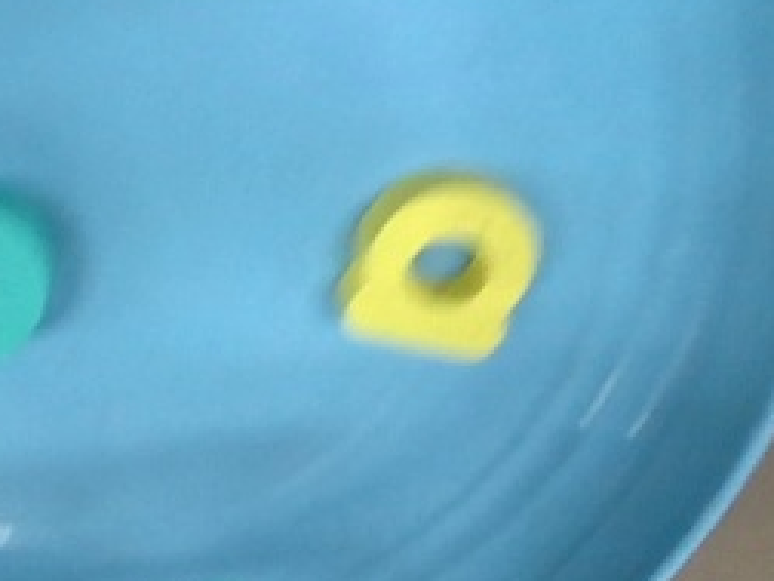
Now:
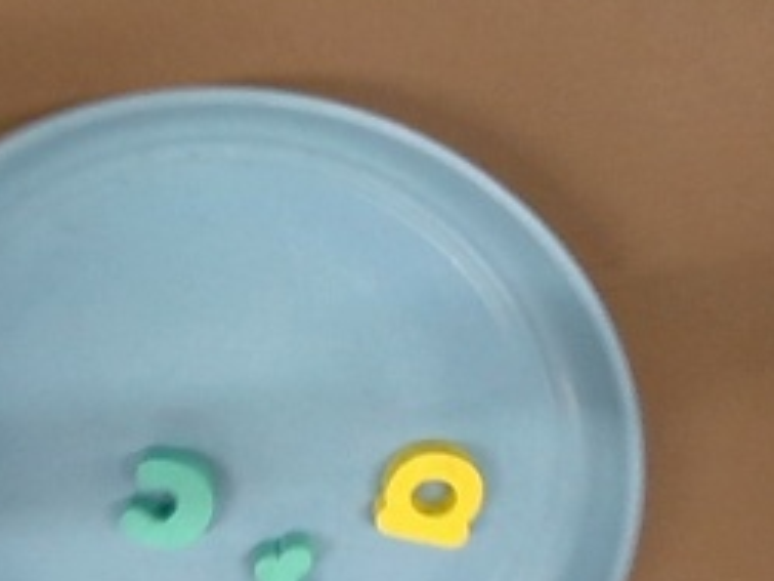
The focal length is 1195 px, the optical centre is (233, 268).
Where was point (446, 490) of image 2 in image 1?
[472, 259]
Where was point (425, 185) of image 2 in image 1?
out of view
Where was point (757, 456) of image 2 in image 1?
out of view
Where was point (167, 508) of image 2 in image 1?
out of view
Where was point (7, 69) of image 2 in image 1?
out of view
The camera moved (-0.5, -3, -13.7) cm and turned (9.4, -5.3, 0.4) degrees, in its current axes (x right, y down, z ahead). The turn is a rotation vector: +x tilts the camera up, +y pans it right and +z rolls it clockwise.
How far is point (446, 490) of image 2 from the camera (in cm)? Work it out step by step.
Same point in image 1: (472, 259)
Lens distortion: small
Corrected for the turn = (472, 259) rotated by (-9.4, 5.3, -0.4) degrees = (594, 457)
Parallax in x = 594 - 446 = 148 px
Pixels from centre = 594 - 233 = 361 px
Depth = (focal length × move right - pixels from centre × move ahead) / parallax = (1195 × (-0.5) - 361 × (-13.7)) / 148 = (-597.5 - (-4945.7)) / 148 = 4348.2 / 148 = 29.4 cm
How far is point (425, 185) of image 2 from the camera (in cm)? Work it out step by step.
Same point in image 1: out of view, so can't triangulate
Depth by eye ≈ 27.1 cm
